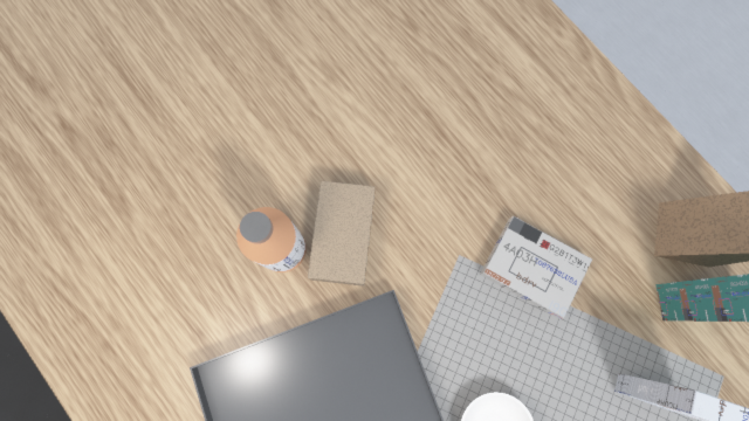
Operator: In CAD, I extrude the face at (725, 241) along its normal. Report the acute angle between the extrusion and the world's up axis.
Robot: 66°
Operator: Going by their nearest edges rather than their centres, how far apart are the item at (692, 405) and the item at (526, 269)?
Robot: 10 cm
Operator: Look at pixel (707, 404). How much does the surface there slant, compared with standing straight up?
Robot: 90°
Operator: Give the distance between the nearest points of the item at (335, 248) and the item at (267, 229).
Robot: 1 cm
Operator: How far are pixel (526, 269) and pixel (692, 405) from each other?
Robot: 22 cm
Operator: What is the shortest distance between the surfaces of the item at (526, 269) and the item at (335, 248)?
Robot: 14 cm
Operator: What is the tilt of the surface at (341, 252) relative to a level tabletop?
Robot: 0°
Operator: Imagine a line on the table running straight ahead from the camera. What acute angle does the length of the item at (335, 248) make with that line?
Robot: 3°
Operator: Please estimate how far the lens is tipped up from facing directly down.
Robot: 12°
